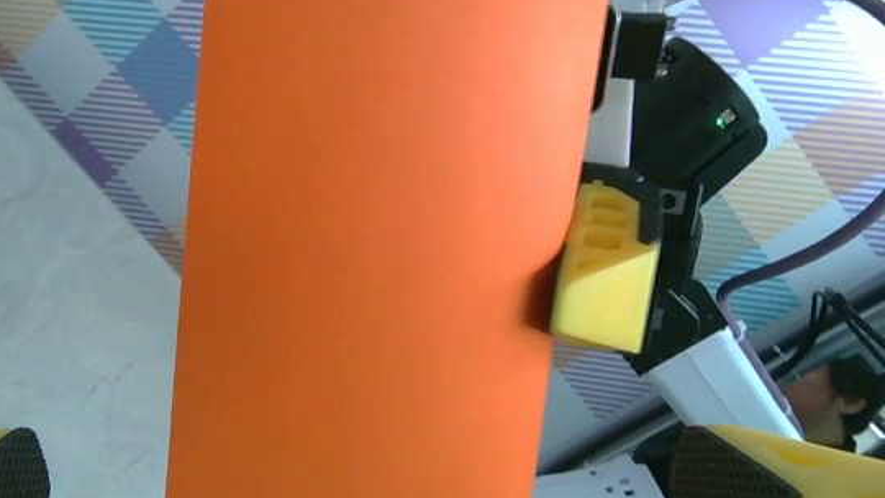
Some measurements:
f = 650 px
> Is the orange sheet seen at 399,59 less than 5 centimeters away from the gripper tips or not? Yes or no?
No.
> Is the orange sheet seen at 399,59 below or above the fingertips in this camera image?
Above.
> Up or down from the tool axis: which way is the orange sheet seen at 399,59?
Up.
